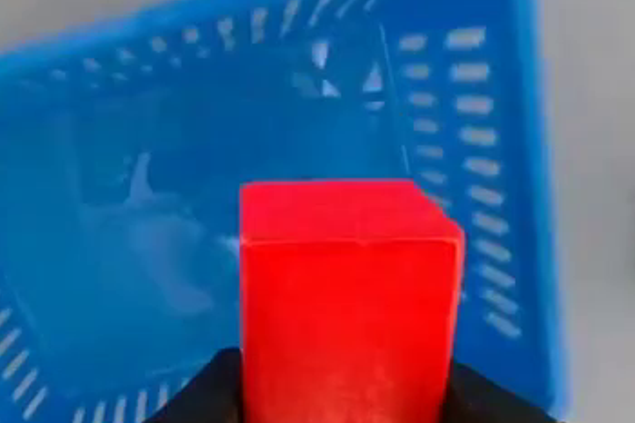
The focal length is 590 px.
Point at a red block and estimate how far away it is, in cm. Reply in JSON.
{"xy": [351, 244], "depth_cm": 6.9}
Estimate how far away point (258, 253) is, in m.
0.07
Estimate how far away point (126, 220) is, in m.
0.17
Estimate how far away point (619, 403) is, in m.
0.21
